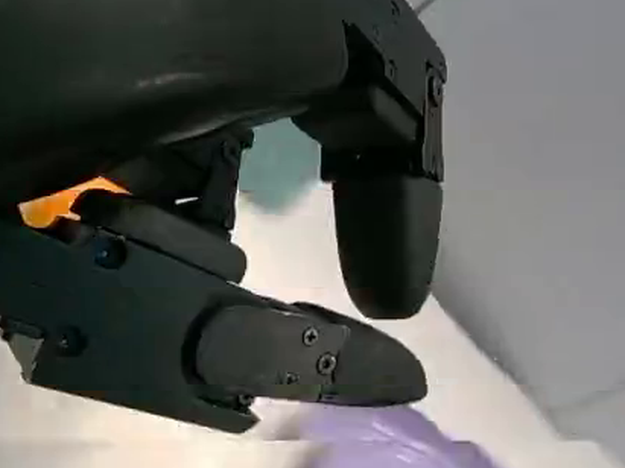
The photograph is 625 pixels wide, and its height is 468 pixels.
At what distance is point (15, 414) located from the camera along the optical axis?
8.43 inches

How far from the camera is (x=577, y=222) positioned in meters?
0.484

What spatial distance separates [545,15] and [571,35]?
0.024 meters

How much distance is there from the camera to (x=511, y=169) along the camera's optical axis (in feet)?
1.616

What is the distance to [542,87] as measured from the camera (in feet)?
1.507

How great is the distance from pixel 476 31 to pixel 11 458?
0.421m

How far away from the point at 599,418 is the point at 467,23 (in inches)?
14.83

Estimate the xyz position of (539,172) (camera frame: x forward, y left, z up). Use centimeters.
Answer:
(48.4, -18.7, 5.1)

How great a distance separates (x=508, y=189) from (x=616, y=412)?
0.774 ft

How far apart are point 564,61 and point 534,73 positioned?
2.4 cm

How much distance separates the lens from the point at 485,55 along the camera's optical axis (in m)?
0.470

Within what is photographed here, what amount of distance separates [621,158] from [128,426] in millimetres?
403

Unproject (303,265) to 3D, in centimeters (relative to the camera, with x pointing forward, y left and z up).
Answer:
(39.6, 0.5, -2.1)

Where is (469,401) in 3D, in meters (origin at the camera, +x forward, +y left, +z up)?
(0.455, -0.121, -0.131)

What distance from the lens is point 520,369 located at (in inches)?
21.42

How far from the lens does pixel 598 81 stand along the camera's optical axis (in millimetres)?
440

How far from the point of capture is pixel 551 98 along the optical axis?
45.9 cm

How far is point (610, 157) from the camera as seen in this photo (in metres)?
0.456
